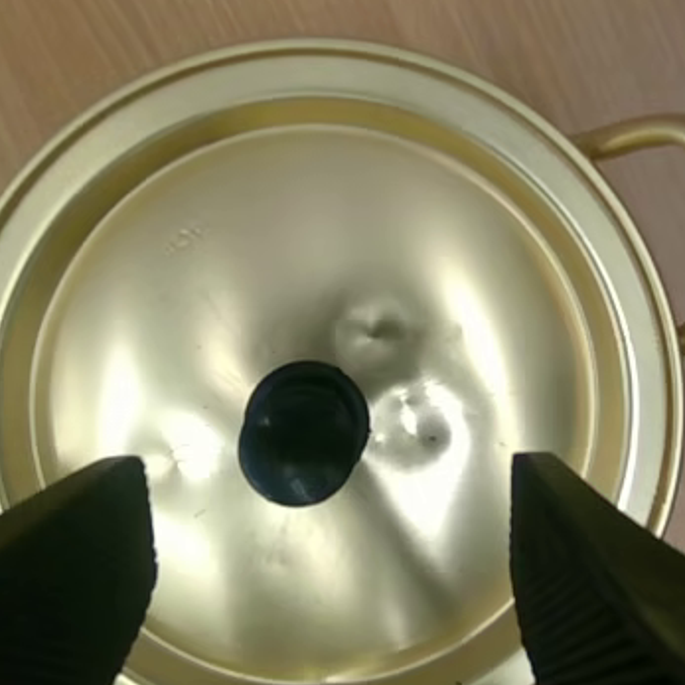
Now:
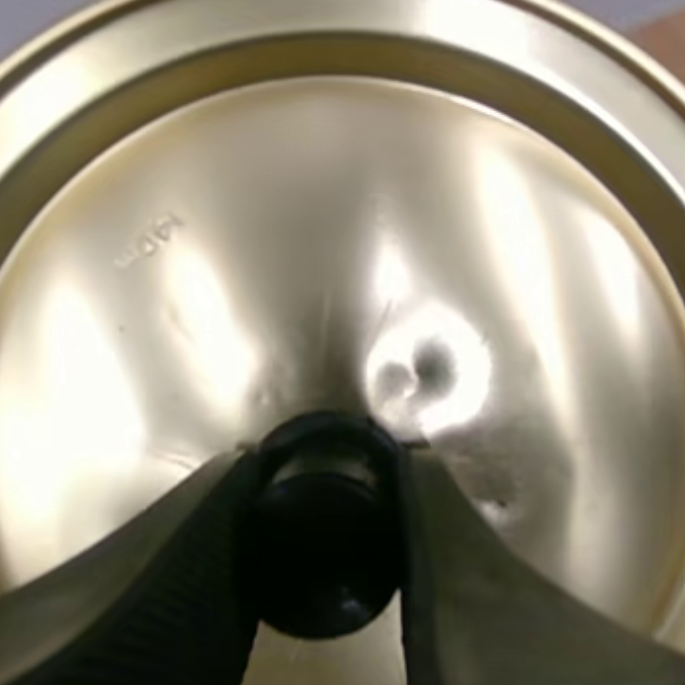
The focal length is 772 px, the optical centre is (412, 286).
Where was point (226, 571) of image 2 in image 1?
on the gripper
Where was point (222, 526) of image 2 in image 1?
on the gripper
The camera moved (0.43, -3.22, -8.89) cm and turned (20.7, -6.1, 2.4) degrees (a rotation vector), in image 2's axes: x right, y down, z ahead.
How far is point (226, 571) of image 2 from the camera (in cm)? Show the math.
Match in image 1: it moves with the camera, so can't triangulate
Depth ≈ 10.5 cm
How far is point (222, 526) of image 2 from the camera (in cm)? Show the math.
Match in image 1: it moves with the camera, so can't triangulate
Depth ≈ 10.3 cm
